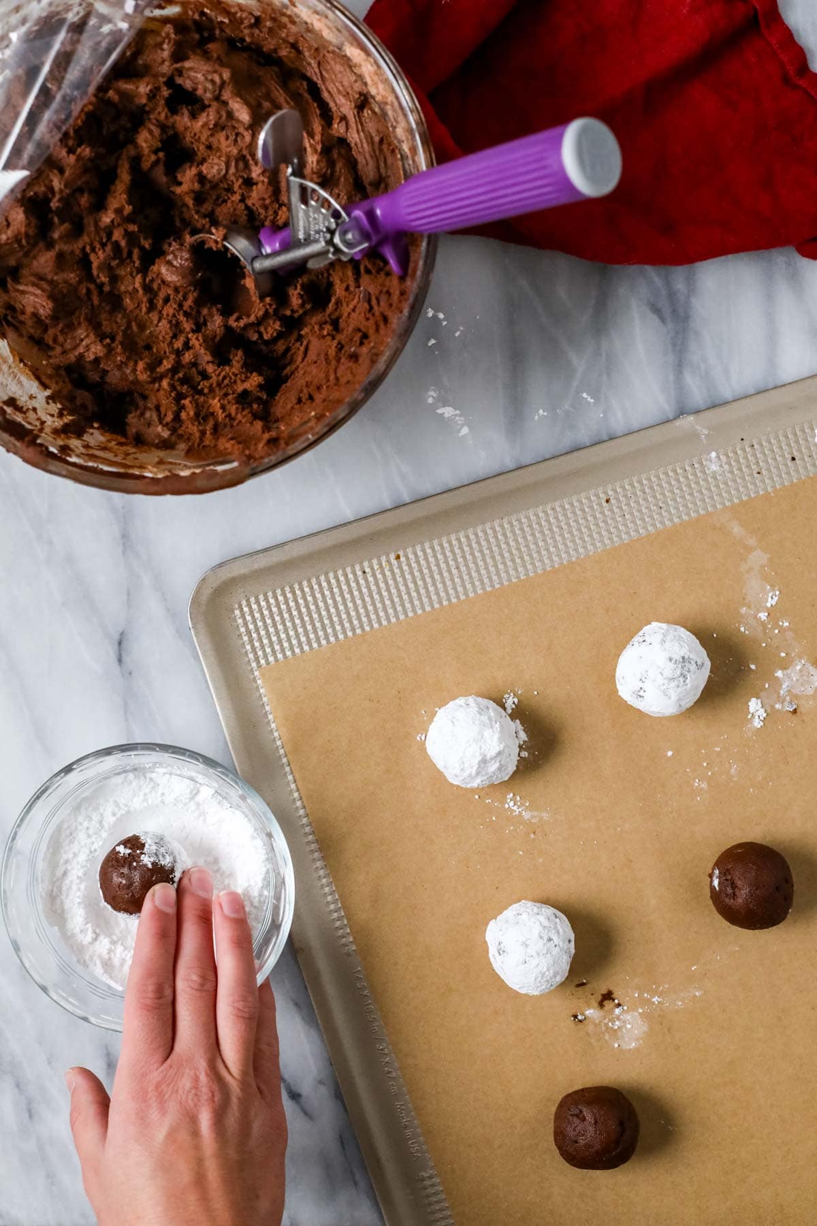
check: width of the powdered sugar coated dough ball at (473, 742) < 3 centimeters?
No
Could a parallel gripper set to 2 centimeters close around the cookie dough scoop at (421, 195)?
No
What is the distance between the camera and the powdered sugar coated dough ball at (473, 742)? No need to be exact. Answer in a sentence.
From where the picture was taken, the powdered sugar coated dough ball at (473, 742) is about 70 centimeters away.
